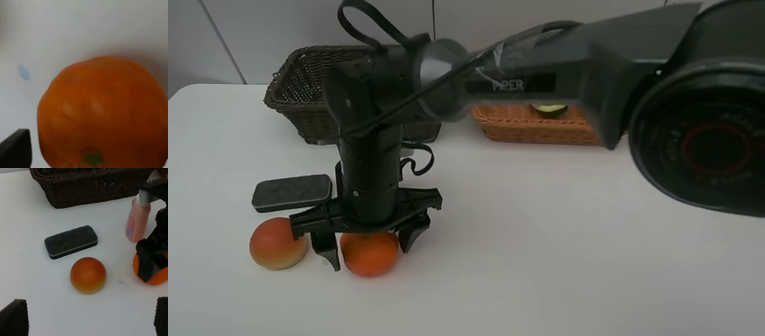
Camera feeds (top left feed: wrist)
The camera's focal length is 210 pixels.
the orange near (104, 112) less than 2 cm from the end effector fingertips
No.

